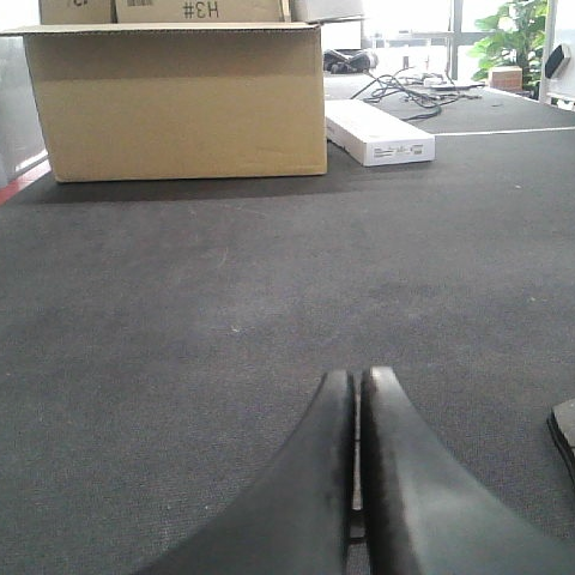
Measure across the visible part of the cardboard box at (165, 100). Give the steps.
Physical size ≈ 45.7 cm
Edge pixels: (36, 104), (322, 97)
Size in the image = √((322 - 36)² + (104 - 97)²) = 286 px
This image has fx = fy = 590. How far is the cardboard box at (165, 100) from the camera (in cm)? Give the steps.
Distance = focal length × physical size / size in the image = 590 × 45.7 / 286 = 94.3 cm
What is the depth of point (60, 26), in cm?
91.0
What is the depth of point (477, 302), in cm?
56.6
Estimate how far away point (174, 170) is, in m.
1.019
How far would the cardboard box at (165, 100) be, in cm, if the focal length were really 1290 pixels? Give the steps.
Distance = focal length × physical size / size in the image = 1290 × 45.7 / 286 = 206.1 cm
